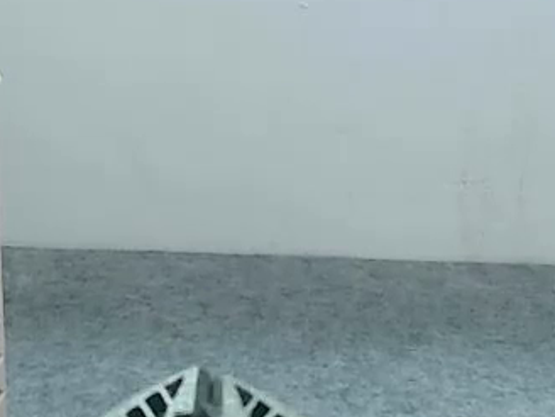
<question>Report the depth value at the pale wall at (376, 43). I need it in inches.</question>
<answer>17.6 inches</answer>
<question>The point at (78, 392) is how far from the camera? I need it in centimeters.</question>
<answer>34.7 centimeters</answer>
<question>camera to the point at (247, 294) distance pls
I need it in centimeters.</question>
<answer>45.0 centimeters</answer>
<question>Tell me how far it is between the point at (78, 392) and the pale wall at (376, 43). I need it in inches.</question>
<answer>10.0 inches</answer>
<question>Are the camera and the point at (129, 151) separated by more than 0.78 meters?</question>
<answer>no</answer>
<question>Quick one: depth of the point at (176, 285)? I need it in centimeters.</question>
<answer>45.0 centimeters</answer>
